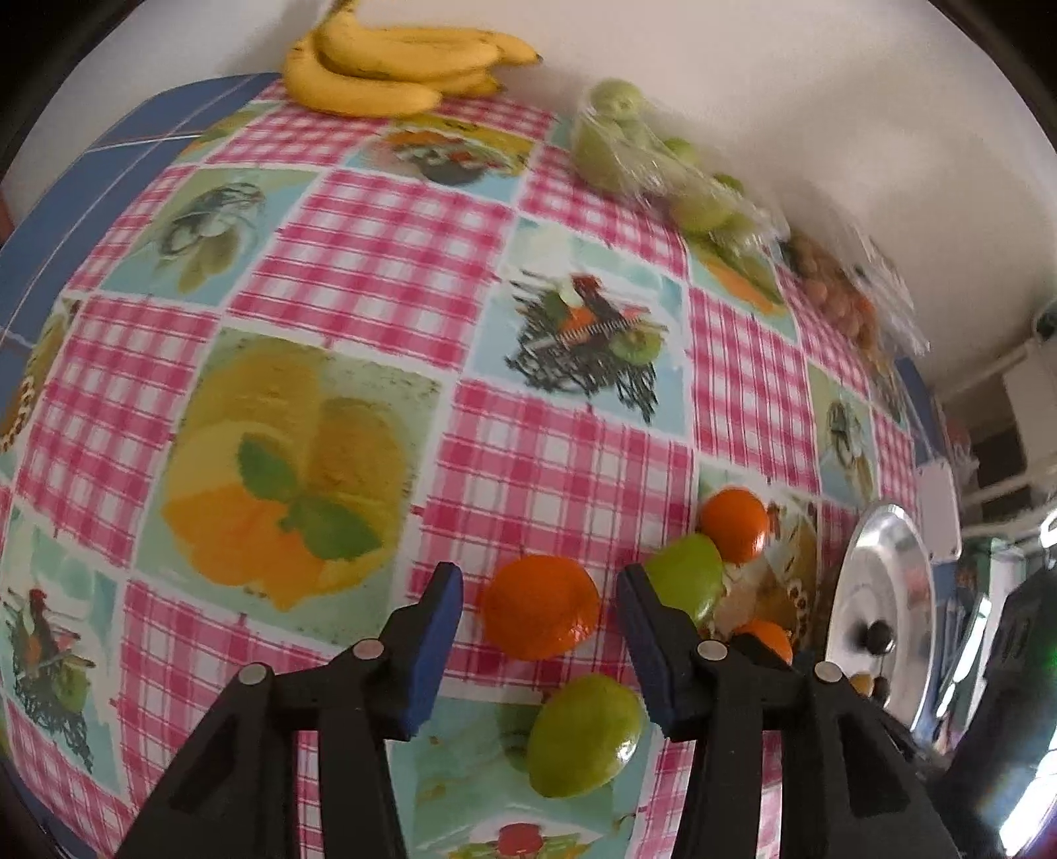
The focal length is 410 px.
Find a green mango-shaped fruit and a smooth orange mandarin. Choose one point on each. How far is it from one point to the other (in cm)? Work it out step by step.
Green mango-shaped fruit: at (585, 732), depth ≈ 11.3 cm
Smooth orange mandarin: at (541, 604), depth ≈ 12.1 cm
Gap across the image ≈ 4.7 cm
Depth gap = 12.1 − 11.3 = 0.8 cm
Total distance = √(gap across the image² + depth gap²) = √(4.7² + 0.8²) = 4.8 cm
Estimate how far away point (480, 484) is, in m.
0.160
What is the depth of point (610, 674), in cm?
15.3
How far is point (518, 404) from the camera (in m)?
0.175
